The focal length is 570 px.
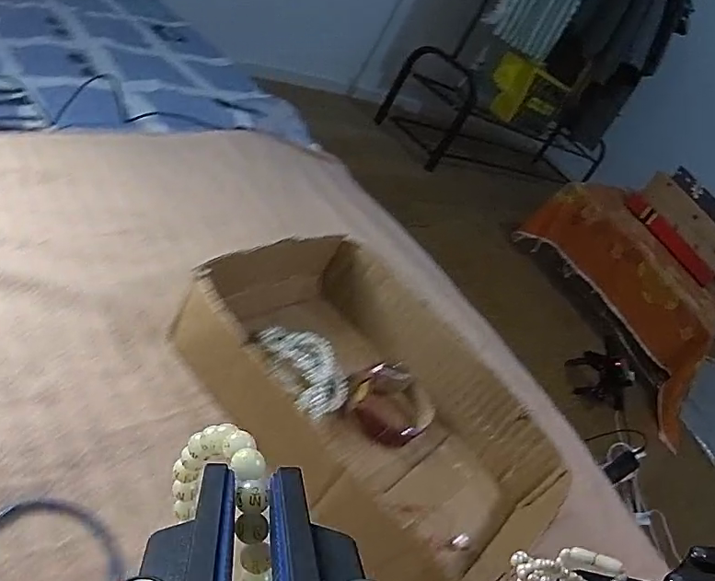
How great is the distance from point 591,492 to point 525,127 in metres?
2.110

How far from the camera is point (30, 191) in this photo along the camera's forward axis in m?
0.404

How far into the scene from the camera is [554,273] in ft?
5.939

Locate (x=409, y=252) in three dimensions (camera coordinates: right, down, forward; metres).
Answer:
(0.060, -0.043, 0.647)

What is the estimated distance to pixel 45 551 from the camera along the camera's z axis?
222 millimetres

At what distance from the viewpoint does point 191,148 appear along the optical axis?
22.64 inches

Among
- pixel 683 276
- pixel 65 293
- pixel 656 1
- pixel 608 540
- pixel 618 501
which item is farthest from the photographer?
pixel 656 1

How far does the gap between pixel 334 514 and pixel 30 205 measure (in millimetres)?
328

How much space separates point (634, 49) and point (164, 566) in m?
2.530

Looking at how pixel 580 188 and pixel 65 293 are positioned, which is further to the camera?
pixel 580 188

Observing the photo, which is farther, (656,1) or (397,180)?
(656,1)

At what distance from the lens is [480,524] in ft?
1.232

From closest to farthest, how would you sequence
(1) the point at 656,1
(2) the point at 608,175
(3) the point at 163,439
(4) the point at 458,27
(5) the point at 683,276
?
(3) the point at 163,439 → (5) the point at 683,276 → (1) the point at 656,1 → (4) the point at 458,27 → (2) the point at 608,175

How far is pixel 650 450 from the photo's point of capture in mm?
1357

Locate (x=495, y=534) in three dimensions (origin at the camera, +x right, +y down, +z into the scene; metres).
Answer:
(0.106, 0.172, 0.377)

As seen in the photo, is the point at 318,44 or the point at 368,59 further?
the point at 368,59

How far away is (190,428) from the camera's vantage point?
0.323m

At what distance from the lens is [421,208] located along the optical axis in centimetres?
171.4

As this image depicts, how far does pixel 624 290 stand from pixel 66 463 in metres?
1.710

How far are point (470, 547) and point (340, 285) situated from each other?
23.2cm

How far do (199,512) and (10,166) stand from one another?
0.440 m

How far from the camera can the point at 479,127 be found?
106.88 inches

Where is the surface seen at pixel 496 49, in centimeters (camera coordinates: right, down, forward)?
(63.7, -104.1, 227.3)
